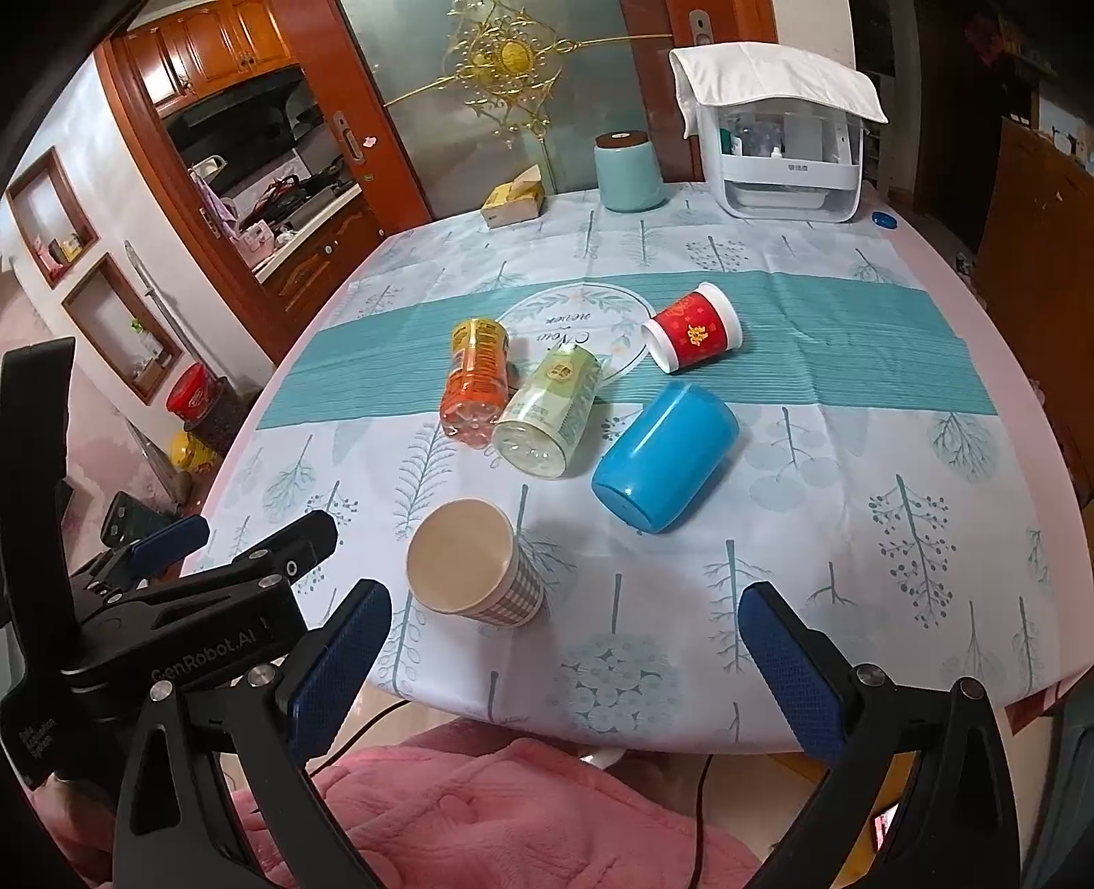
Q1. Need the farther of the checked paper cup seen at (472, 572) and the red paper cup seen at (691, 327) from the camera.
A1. The farther one is the red paper cup.

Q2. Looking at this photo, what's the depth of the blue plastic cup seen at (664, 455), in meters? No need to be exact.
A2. The camera is 0.28 m from the blue plastic cup seen at (664, 455).

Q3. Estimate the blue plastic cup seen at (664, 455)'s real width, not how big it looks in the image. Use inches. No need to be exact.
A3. Approximately 3 in.

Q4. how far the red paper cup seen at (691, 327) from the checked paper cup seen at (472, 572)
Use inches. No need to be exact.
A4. Roughly 11 in in a straight line.

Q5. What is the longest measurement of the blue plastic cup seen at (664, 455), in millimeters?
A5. It comes to about 115 mm.

